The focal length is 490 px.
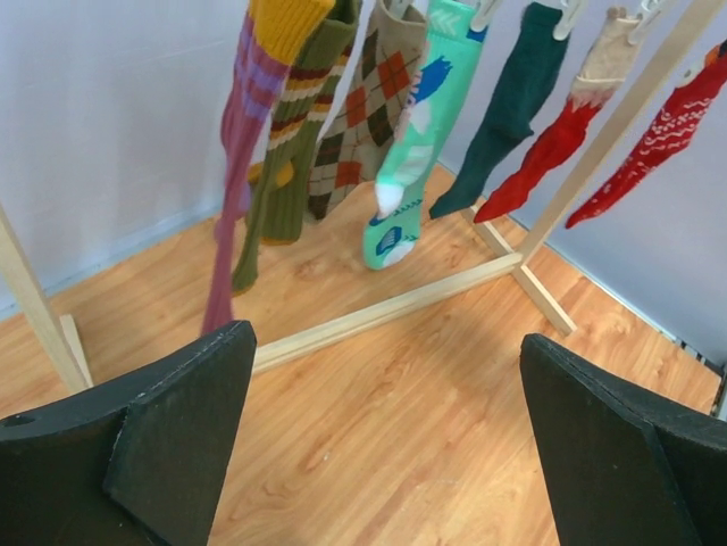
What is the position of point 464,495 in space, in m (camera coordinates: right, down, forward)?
(0.112, 0.246, 0.534)

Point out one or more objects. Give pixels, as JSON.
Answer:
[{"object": "hanging socks", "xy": [410, 125]}]

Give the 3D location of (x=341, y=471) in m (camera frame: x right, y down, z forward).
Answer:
(-0.023, 0.212, 0.523)

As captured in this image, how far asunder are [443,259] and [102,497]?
2.296 feet

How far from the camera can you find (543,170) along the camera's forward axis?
529mm

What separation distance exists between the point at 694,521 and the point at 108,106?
0.57m

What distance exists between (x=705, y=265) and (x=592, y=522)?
0.82 meters

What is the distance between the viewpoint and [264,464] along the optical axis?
20.13 inches

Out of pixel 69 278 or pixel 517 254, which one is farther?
pixel 517 254

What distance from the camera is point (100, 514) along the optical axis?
0.07 m

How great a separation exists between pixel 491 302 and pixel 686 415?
653 millimetres

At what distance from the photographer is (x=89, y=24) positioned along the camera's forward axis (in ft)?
1.45

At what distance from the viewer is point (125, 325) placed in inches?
22.56

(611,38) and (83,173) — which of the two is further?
(83,173)

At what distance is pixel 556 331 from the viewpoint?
713 mm

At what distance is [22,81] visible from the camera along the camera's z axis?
42.9 cm

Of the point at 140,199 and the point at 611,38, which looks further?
the point at 140,199

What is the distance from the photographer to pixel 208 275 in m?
0.64
